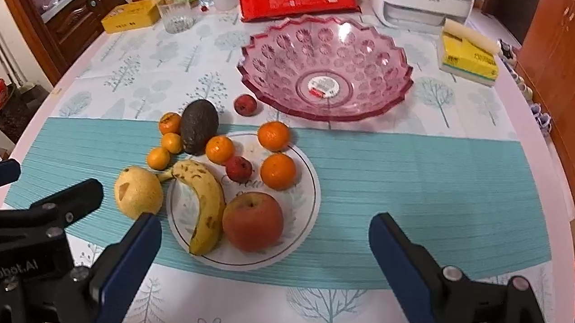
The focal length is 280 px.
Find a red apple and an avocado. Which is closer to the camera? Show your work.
Red apple: pixel (252, 220), depth: about 27.7 cm
Avocado: pixel (198, 125), depth: about 37.8 cm
Depths: 27.7 < 37.8
Closer to the camera: red apple
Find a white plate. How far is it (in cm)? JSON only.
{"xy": [309, 189], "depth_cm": 35.3}
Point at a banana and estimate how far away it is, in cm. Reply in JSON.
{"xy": [205, 202], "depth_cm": 32.1}
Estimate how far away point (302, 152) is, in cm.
38.9
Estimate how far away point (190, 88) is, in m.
0.498
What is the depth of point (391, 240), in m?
0.093
